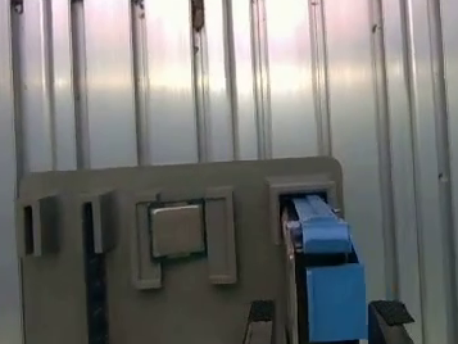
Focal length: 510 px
Operator: In a depth map where nearer surfaces are rendered brighter, which of the square chip at (x=176, y=230) or the disk would appear darker?
Robot: The square chip
Operator: Stretching a string straight from the camera to each, which of the square chip at (x=176, y=230) or the disk needs more string?
Robot: The square chip
Operator: If the camera had to face away from the disk, which way would it rotate, left or right?
Robot: Left
Operator: If the square chip at (x=176, y=230) should be pushed away from the disk, do the fingers go on its right or left side in the camera image?
Robot: Right
